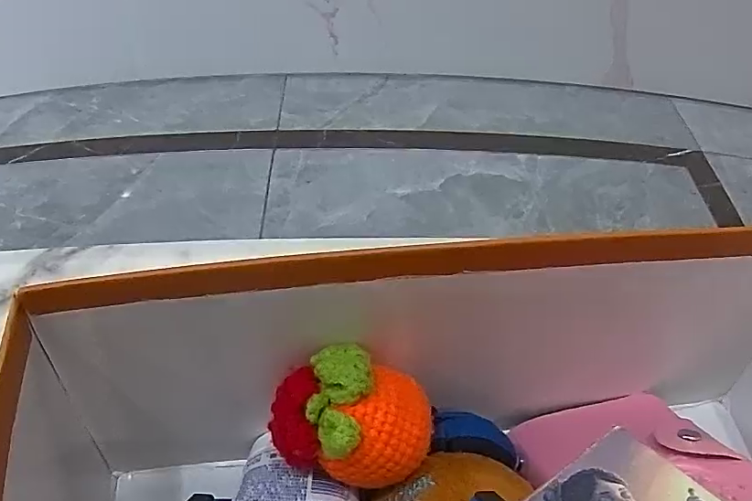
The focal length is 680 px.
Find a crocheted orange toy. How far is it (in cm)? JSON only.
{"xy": [352, 418], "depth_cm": 20.6}
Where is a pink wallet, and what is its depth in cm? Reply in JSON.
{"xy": [555, 438], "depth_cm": 25.5}
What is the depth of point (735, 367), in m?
0.273
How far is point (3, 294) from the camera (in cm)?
34.6
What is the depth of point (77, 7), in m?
1.106
